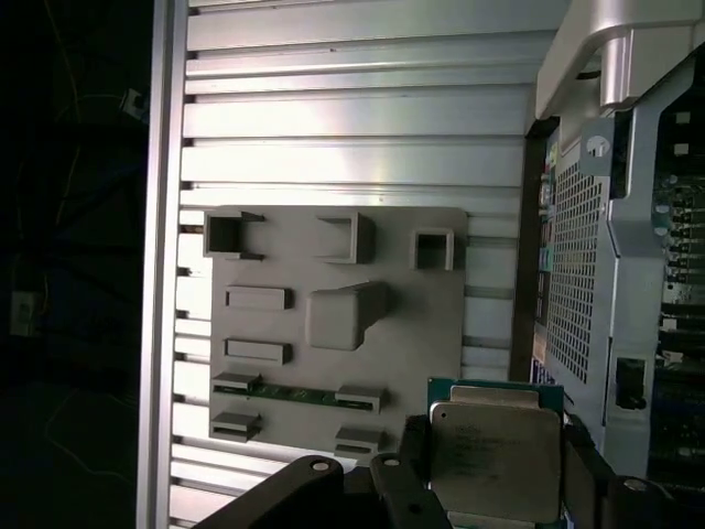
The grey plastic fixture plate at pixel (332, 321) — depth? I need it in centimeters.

21.8

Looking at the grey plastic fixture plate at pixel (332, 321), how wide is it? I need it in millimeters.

213

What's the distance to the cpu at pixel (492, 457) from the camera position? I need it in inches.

6.0

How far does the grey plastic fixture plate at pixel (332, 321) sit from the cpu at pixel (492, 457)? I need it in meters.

0.098

